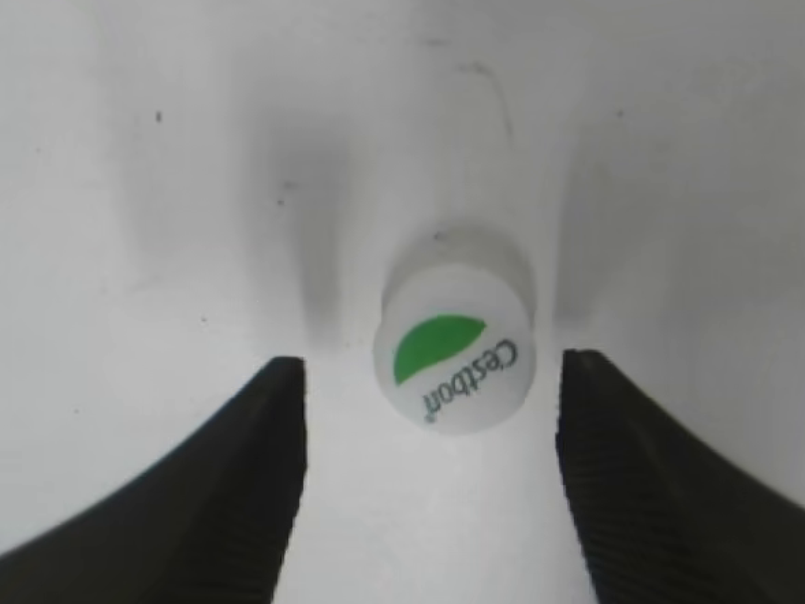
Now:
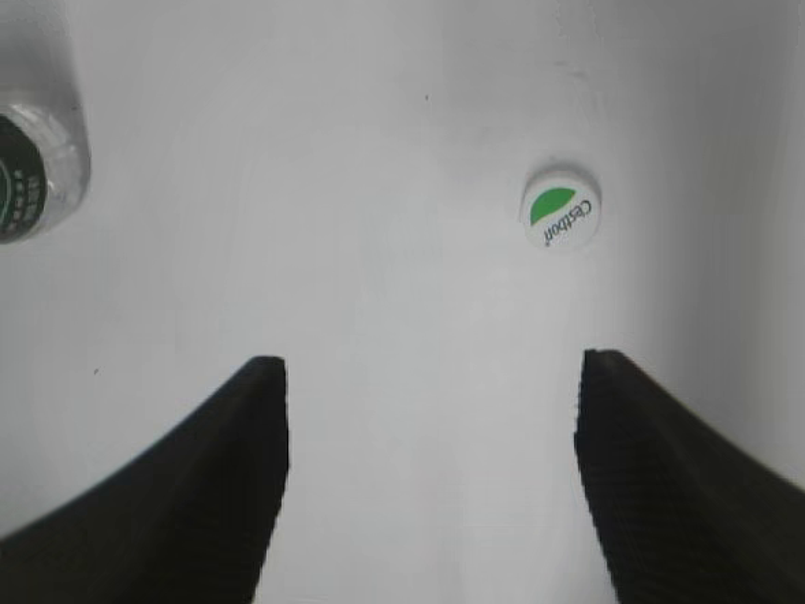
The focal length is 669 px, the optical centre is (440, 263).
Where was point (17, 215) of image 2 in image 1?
out of view
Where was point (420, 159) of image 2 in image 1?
[159, 241]
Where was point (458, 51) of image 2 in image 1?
[205, 7]
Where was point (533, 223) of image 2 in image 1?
[401, 381]
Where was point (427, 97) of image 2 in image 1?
[151, 112]
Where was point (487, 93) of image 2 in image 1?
[282, 103]
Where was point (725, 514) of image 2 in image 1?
on the gripper
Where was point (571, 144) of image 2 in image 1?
[473, 207]
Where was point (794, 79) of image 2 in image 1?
out of view
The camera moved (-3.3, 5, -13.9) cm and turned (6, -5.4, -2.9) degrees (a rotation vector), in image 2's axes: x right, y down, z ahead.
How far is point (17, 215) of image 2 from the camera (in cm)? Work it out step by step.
In image 1: out of view, so can't triangulate
Depth ≈ 26.5 cm
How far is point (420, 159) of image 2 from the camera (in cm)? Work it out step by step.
In image 1: (159, 241)
Lens distortion: small
Without the rotation = (159, 241) rotated by (-6, 5.4, 2.9) degrees = (230, 299)
Parallax in x = 230 − 420 = -190 px
Pixels from centre = 230 − 440 = -210 px
Depth = (focal length × move right − pixels from centre × move ahead) / parallax = (669 × (-3.3) − (-210) × (-13.9)) / (-190) = (-2207.7 − 2919) / (-190) = -5126.7 / (-190) = 27.0 cm
